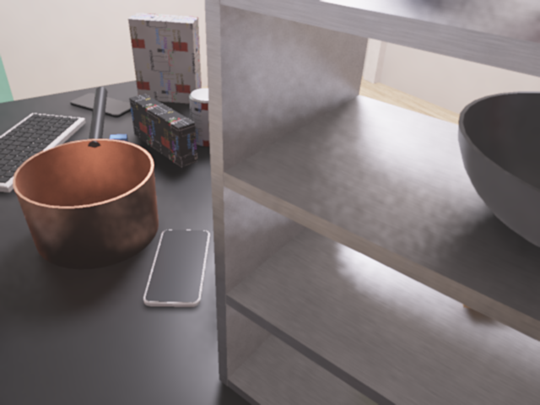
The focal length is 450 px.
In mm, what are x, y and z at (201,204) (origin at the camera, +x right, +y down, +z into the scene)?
(-125, 4, 823)

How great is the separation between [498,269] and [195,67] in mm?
995

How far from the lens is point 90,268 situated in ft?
2.22

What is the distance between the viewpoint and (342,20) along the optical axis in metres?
0.24

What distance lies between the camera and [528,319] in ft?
0.83

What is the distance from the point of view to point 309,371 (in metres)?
0.53

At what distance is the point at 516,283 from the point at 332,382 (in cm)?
30.8

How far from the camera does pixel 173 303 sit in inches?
24.40

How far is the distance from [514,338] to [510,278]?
175mm

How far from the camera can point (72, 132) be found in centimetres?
102.0

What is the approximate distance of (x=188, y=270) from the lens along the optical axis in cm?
67.2

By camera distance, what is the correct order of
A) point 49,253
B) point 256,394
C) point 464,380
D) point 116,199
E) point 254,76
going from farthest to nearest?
point 49,253, point 116,199, point 256,394, point 464,380, point 254,76

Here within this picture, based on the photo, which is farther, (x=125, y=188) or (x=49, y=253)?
(x=125, y=188)

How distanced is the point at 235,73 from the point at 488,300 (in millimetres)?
223

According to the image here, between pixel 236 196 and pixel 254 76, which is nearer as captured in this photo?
pixel 254 76

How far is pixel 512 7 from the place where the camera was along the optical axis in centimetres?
25.2

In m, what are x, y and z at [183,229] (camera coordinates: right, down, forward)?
(-0.146, 0.045, 0.764)

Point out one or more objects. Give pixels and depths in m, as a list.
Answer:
- phone (111,108): 1.128 m
- box (164,129): 0.919 m
- pot (89,184): 0.807 m
- keyboard (32,142): 0.955 m
